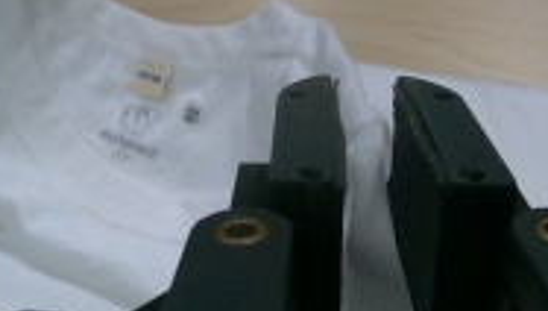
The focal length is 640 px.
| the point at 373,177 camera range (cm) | 10.0 |
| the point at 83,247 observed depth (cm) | 19.2 |
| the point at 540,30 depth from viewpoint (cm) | 29.8 |
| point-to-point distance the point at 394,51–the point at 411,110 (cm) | 20.2 |
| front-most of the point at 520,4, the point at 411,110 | point at 411,110 |
